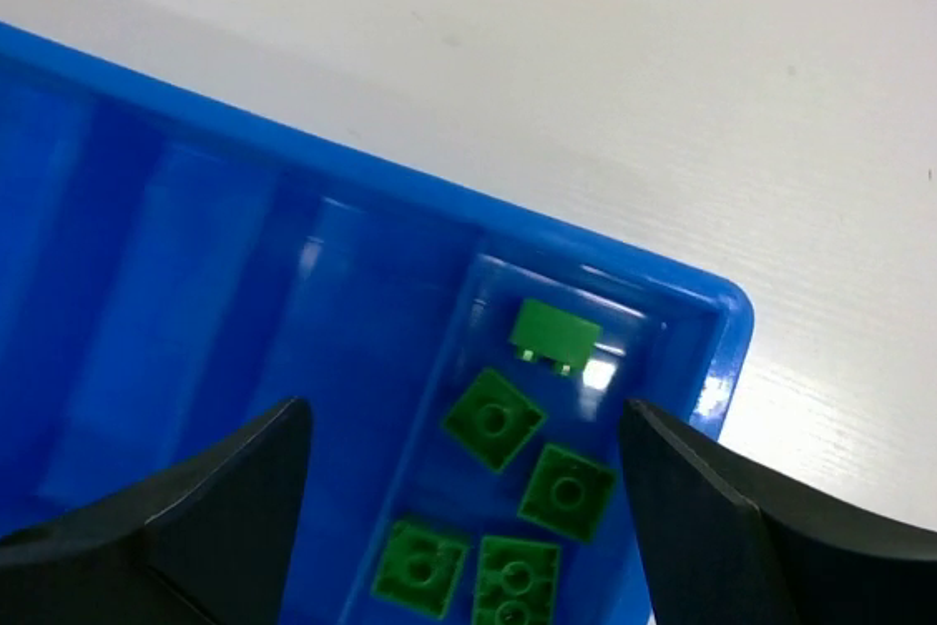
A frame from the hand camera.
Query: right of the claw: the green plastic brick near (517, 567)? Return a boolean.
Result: True
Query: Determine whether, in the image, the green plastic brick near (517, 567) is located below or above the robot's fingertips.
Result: Below
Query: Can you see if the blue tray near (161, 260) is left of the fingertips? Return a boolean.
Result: True
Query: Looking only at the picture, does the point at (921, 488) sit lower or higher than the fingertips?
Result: Lower
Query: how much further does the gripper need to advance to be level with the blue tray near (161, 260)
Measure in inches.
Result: 5.5
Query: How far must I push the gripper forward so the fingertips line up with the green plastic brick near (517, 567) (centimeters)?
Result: 1.5
